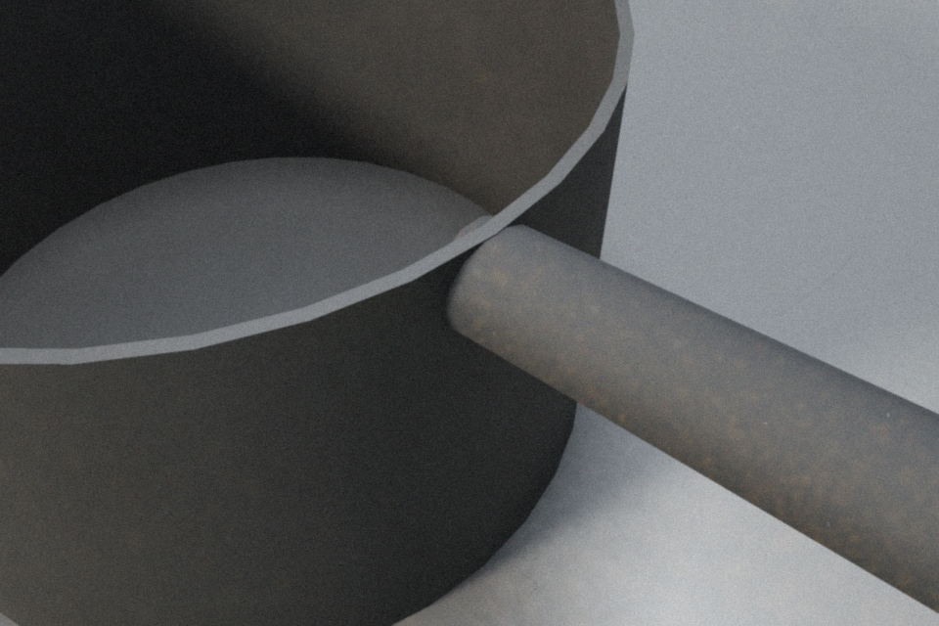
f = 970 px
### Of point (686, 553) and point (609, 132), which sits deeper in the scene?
Point (686, 553).

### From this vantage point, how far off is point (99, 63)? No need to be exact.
Around 12 in.

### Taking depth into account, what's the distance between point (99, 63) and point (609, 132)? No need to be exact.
Around 8 in.

